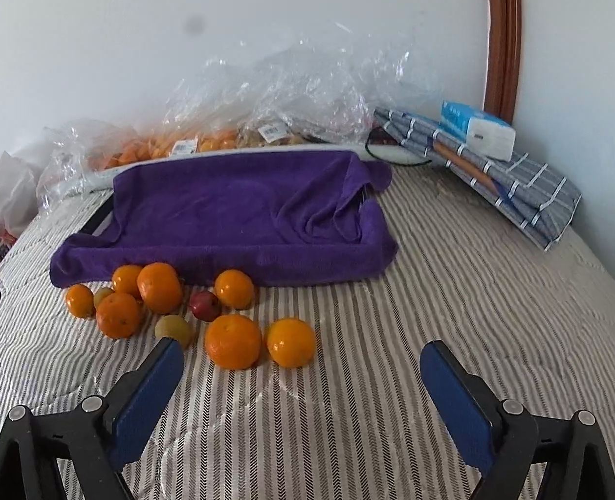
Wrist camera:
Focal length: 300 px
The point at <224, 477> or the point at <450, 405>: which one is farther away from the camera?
the point at <224, 477>

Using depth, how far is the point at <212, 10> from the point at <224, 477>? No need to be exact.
64 centimetres

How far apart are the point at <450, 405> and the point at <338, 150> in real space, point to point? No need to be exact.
36 centimetres

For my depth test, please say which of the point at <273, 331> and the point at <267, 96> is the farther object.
the point at <267, 96>

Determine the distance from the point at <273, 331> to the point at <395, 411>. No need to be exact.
10 centimetres

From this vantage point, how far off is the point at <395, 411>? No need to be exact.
17 centimetres

